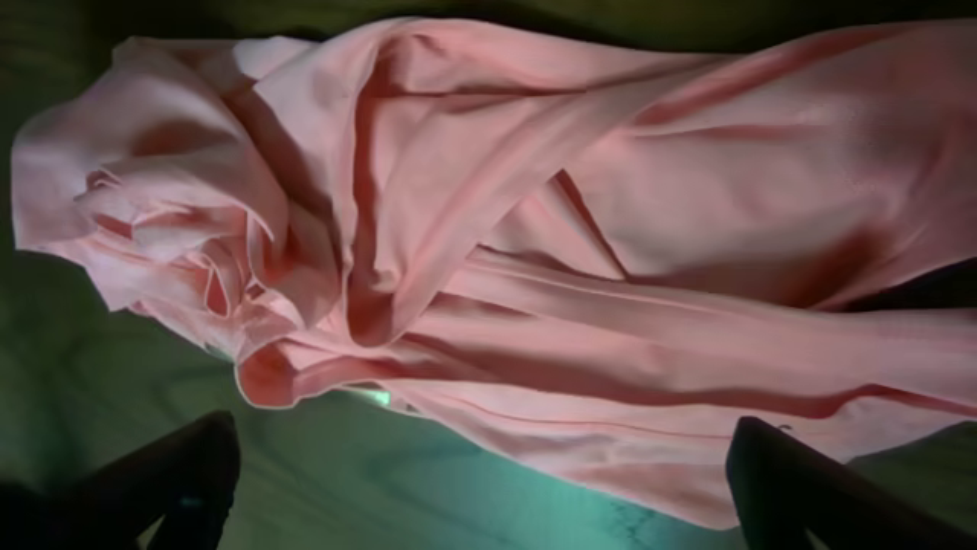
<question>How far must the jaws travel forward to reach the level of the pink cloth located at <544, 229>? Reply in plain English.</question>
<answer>Projected onto the approach axis, the distance from the fingertips to the pink cloth located at <544, 229> comes to 5 inches.</answer>
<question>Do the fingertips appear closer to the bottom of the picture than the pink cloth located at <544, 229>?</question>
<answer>Yes.</answer>
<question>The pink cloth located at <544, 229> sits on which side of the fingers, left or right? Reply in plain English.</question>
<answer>For alignment with the pink cloth located at <544, 229>, the direction of travel is right.</answer>
